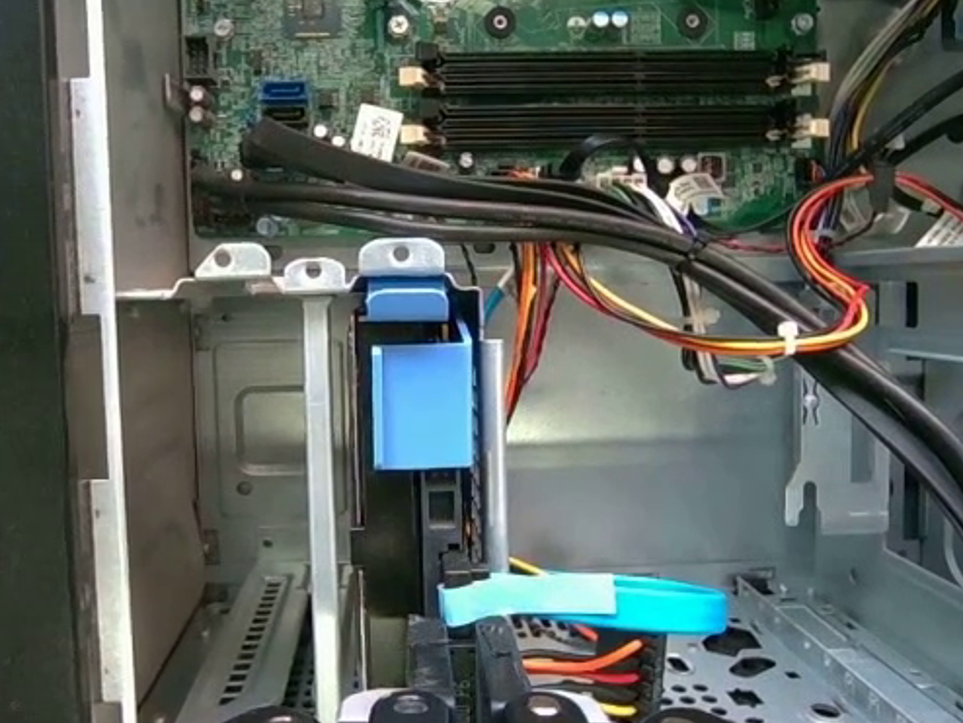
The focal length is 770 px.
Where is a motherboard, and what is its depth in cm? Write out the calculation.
Position in the image: (476, 12)
Opposite edges: (184, 40), (815, 40)
Apparent size = 815 − 184 = 631 px
Actual size ≈ 24.3 cm
Depth = focal length × actual size ÷ apparent size = 770 × 24.3 ÷ 631 = 29.7 cm
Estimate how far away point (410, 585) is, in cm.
16.6
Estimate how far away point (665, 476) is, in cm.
32.5
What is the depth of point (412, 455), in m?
0.160
